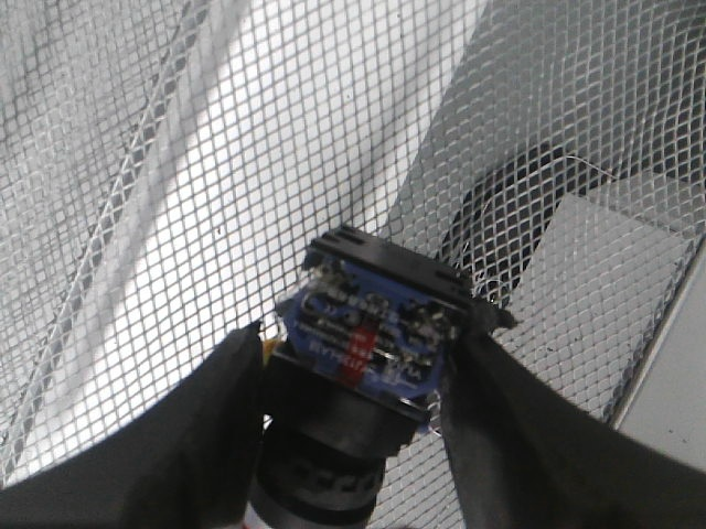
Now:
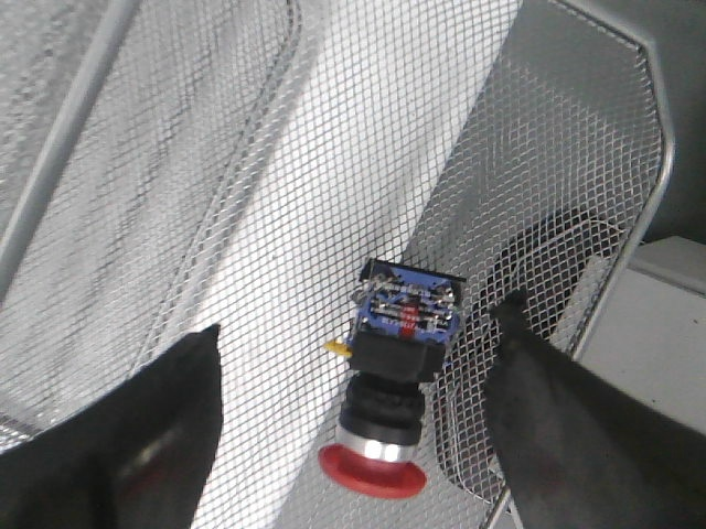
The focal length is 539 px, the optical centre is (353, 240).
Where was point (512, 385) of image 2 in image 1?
on the gripper
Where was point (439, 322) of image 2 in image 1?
moved
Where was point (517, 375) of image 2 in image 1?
on the gripper
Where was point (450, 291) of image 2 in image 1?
moved
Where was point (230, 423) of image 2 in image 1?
hidden
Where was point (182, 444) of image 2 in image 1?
on the gripper
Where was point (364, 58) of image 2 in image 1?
out of view
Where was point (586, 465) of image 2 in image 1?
on the gripper
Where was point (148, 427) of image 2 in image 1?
on the gripper
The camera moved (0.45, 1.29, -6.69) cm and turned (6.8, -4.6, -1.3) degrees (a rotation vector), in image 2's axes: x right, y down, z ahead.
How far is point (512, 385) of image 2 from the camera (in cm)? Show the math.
In image 1: it moves with the camera, so can't triangulate
Depth ~ 9.9 cm
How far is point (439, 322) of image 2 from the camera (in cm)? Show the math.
In image 1: it moved, so can't triangulate
Depth ~ 19.3 cm
